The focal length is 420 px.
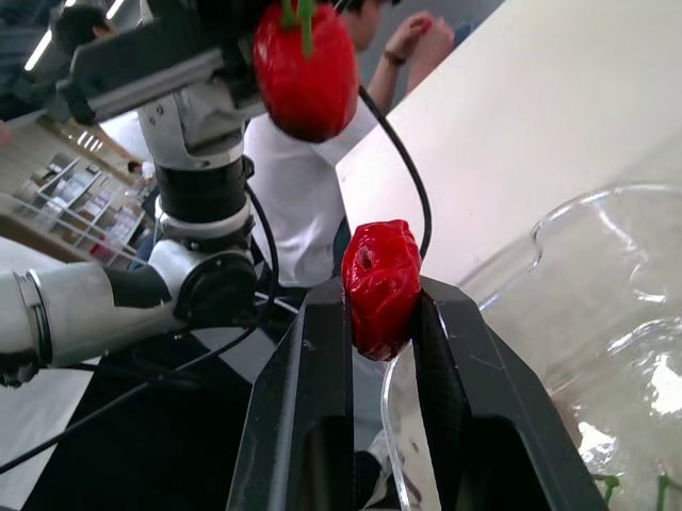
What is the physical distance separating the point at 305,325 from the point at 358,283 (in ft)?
0.06

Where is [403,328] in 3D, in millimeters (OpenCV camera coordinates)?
(13, 15, 87)

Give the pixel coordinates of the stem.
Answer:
[302, 14]

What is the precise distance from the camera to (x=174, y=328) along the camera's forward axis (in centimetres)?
30.3

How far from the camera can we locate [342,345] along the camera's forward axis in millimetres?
67

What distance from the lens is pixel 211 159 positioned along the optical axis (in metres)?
0.25

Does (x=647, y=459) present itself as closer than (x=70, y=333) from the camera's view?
Yes

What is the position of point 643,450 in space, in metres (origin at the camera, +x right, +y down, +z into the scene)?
(0.126, 0.082, 0.172)

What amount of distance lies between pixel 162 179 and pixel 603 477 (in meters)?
0.28

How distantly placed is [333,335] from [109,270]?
0.26 metres

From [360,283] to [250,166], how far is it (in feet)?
0.74

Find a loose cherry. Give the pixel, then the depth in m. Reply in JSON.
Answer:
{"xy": [379, 285], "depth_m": 0.083}

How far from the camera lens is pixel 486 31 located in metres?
0.56

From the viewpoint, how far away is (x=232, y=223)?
29.1 centimetres

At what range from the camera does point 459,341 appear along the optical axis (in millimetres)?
67

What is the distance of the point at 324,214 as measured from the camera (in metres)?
0.92

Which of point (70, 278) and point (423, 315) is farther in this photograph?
point (70, 278)

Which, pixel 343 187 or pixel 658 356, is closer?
pixel 658 356

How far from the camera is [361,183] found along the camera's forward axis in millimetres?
558
